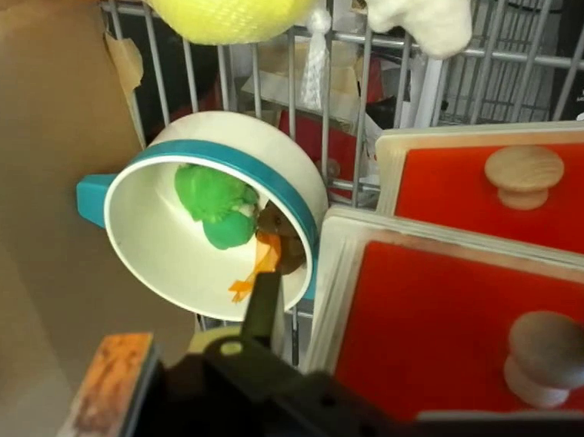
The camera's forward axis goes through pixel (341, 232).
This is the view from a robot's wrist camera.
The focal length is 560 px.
Estimate the offset from the camera to the round wooden knob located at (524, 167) in cm, expressed along x right, y down, z forward.
Answer:
(8.5, -2.8, 25.4)
Find the fuzzy green plush toy in the camera frame (x right, y down, z forward) and report its coordinates in cm.
Answer:
(-7.0, -1.9, 33.7)
